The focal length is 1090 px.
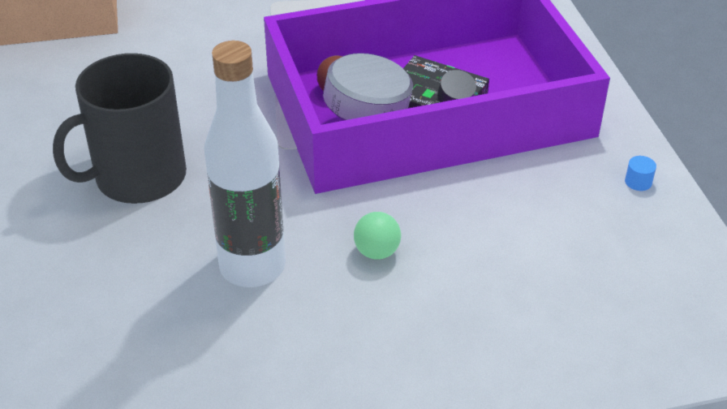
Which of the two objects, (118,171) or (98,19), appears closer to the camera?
(118,171)

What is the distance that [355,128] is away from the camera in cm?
100.8

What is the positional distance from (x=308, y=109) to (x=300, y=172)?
0.249ft

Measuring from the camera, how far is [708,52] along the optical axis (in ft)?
8.65

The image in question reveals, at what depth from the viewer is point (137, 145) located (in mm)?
991

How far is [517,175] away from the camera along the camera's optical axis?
3.508 feet

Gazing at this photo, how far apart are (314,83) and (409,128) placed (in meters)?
0.18

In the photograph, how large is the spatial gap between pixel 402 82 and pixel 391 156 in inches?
2.98

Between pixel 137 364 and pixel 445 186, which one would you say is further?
pixel 445 186

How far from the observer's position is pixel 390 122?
1.02 m

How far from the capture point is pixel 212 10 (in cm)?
128.0

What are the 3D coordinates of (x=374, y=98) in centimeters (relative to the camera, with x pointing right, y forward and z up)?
(1.0, 103.3, 10.0)

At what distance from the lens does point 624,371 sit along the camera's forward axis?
0.89 metres

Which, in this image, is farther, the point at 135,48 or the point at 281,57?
the point at 135,48

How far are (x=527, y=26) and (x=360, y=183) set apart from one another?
0.30 metres

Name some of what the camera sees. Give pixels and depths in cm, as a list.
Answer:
- cap (456,86): 107.7 cm
- mug (127,137): 98.3 cm
- ball (377,235): 95.6 cm

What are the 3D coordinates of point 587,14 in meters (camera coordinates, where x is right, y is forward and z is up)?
(0.566, 2.757, 0.482)

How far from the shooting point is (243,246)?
0.93 meters
